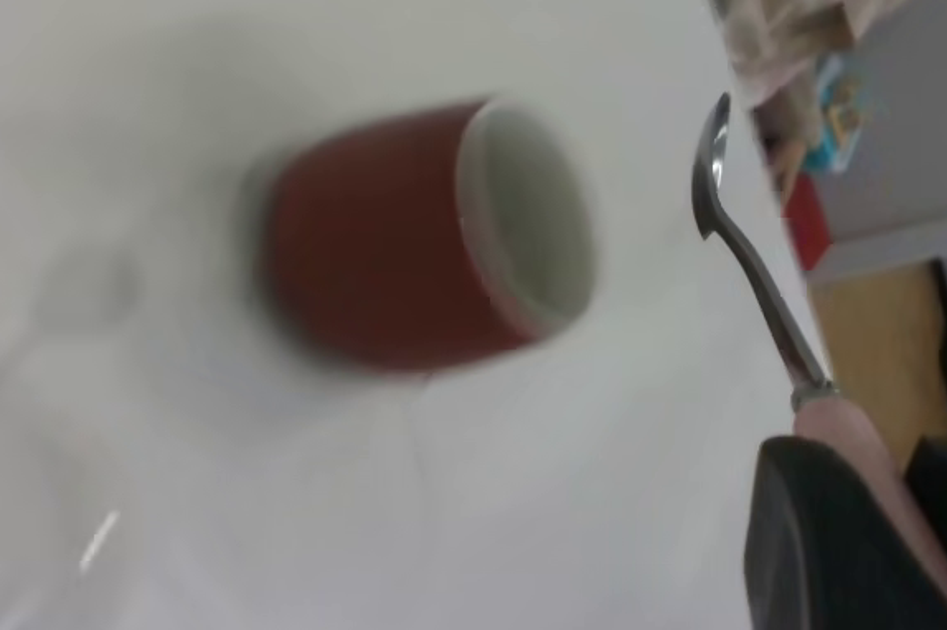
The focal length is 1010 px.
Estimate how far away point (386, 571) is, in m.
0.362
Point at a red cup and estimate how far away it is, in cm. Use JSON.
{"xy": [428, 241], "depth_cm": 28.7}
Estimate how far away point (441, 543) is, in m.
0.390
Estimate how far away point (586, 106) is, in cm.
55.5
